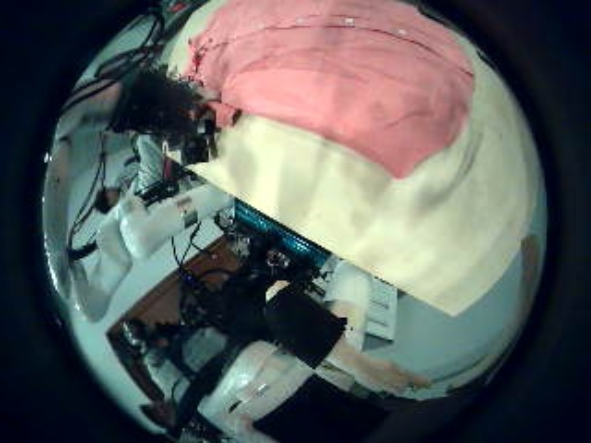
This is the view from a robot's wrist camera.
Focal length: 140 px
Q: Estimate the camera's range to the spot at pixel (172, 227). Answer in a sentence.
A: Its depth is about 27.4 centimeters.
Q: depth of the spot at pixel (298, 248)
Tell me briefly.
A: Approximately 38.9 centimeters.
Q: How much farther from the camera is the spot at pixel (281, 205) than the spot at pixel (357, 102)? Answer in a sentence.
A: The spot at pixel (281, 205) is farther by 14.9 centimeters.
Q: I want to know how far the spot at pixel (205, 104) is from the camera. Tell me briefly.
A: Looks like 21.5 centimeters.
Q: Is the gap between the camera and the spot at pixel (355, 220) smaller than 44 centimeters? True or false?
A: True
